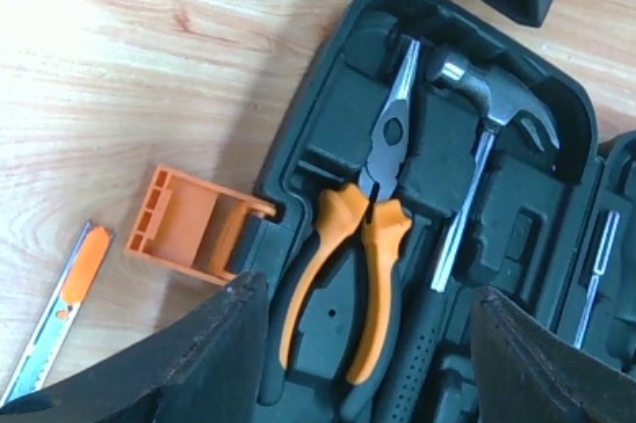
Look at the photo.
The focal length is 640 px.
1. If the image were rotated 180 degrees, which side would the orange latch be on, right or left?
Right
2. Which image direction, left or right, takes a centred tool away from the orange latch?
Right
